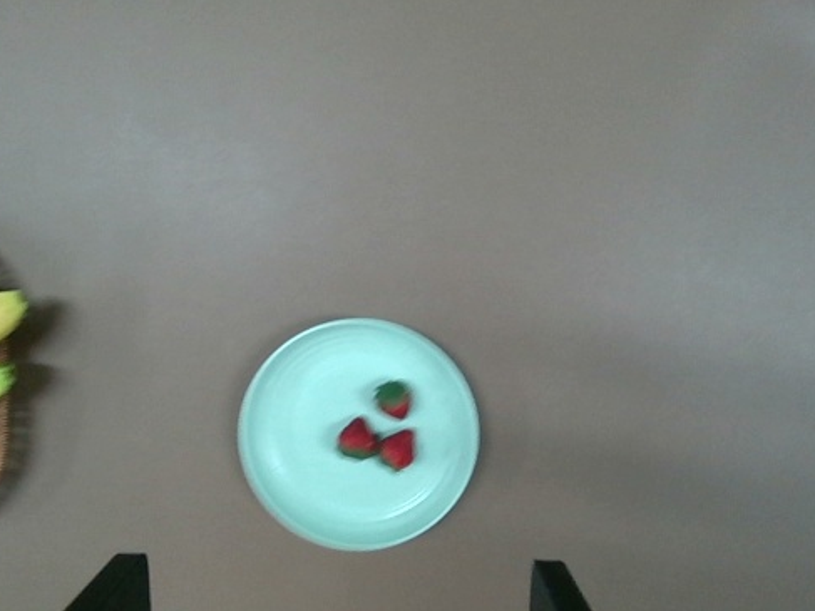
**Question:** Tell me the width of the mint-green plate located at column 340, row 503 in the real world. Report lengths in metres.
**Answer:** The true width of the mint-green plate located at column 340, row 503 is 0.203 metres.

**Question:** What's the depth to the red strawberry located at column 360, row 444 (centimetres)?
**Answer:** From the lens, the red strawberry located at column 360, row 444 is about 53.6 centimetres away.

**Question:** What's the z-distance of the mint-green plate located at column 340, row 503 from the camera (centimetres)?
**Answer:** From where the picture was taken, the mint-green plate located at column 340, row 503 is about 57.1 centimetres away.

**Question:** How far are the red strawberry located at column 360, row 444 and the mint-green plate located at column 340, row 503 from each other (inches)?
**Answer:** A straight line from the red strawberry located at column 360, row 444 to the mint-green plate located at column 340, row 503 would be 2.7 inches long.

